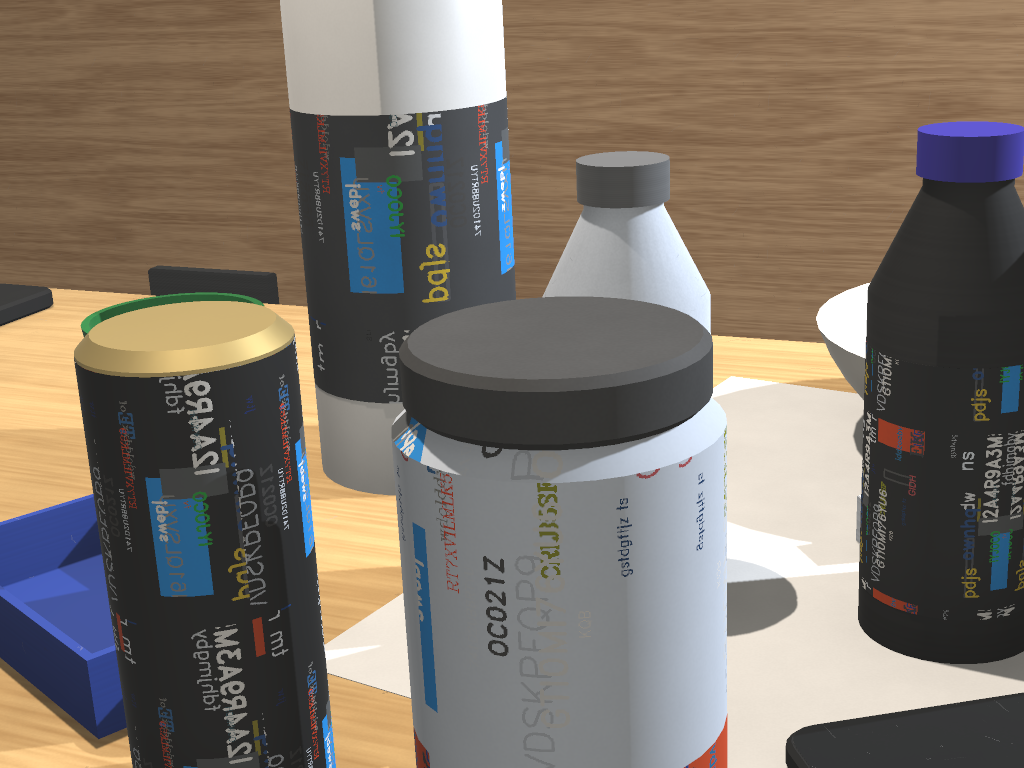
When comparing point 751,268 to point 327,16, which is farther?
point 751,268

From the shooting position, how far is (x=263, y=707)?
0.365 m

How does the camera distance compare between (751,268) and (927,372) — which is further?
(751,268)

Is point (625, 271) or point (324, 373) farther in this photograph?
point (324, 373)

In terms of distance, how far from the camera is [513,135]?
10.042 feet

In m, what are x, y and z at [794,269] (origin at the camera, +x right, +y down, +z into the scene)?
(0.563, -0.228, 2.928)

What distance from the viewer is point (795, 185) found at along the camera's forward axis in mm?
2876

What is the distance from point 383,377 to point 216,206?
2895mm

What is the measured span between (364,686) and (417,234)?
0.623 feet

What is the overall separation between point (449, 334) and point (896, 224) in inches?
103.61

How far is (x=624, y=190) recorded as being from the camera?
45.7cm

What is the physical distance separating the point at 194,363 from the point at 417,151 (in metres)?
0.241

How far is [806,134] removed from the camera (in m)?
2.838

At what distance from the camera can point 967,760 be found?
1.266 ft

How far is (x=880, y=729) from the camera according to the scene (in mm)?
402

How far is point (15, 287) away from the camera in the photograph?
0.935 meters

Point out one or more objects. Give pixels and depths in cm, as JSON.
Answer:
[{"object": "jar", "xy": [563, 536], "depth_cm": 29.4}]

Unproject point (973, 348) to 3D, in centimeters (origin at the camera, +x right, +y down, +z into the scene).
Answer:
(13.2, -1.0, 41.9)
